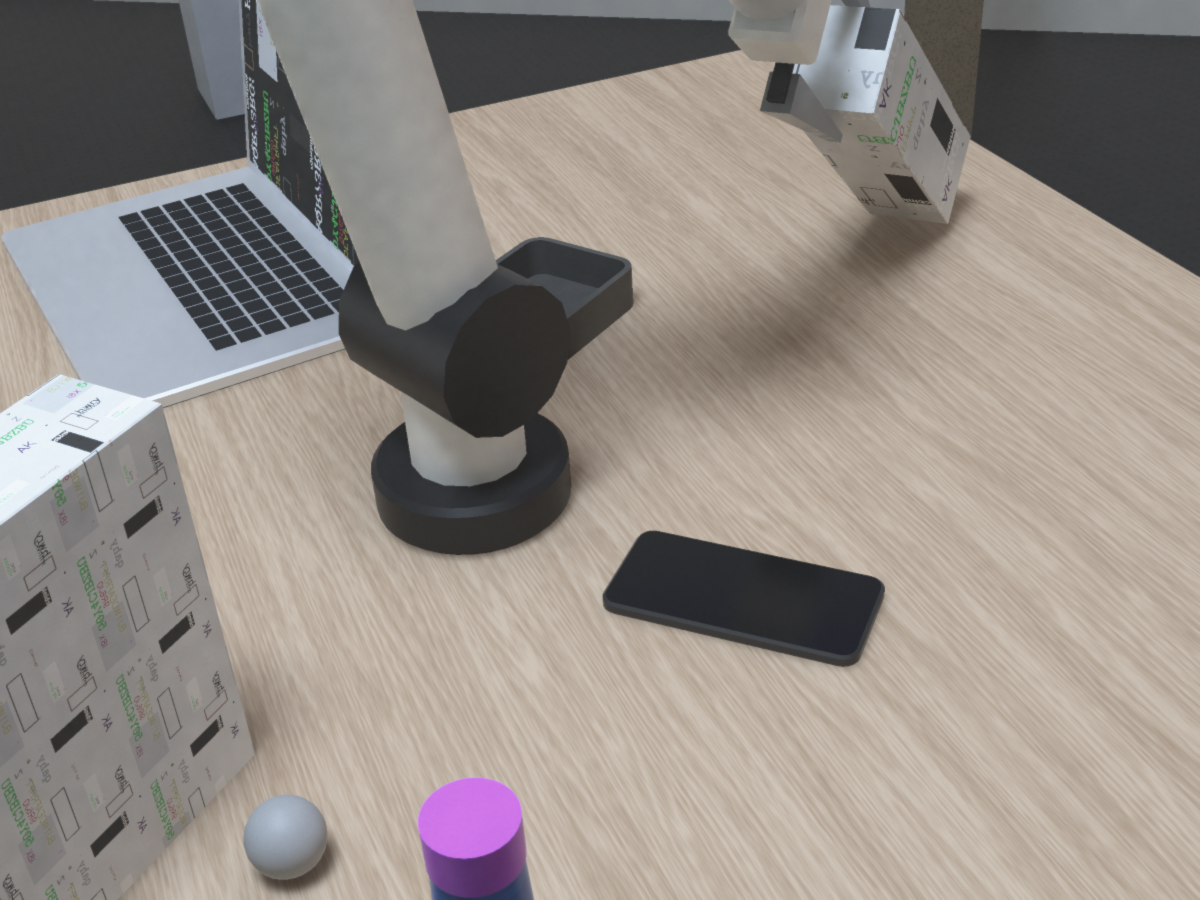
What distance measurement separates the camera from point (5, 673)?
0.606 m

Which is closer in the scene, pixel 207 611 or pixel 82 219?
pixel 207 611

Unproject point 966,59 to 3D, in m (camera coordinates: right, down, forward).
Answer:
(0.704, -0.750, 2.894)

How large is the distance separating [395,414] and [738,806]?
41.3cm

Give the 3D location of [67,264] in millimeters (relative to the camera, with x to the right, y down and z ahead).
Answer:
(-429, -149, 1213)

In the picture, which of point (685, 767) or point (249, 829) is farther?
point (685, 767)

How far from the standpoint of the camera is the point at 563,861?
70.9 centimetres

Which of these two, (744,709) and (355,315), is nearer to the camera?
(744,709)

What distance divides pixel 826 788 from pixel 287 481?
41.7cm

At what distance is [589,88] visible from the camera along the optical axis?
148.9 centimetres

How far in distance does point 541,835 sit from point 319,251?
62.7cm

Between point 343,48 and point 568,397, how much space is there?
0.369 metres

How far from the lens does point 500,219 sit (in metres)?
1.264

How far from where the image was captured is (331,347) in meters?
1.095

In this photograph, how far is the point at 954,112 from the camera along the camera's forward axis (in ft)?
3.764

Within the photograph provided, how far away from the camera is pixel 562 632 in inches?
33.04

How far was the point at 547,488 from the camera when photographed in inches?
35.35
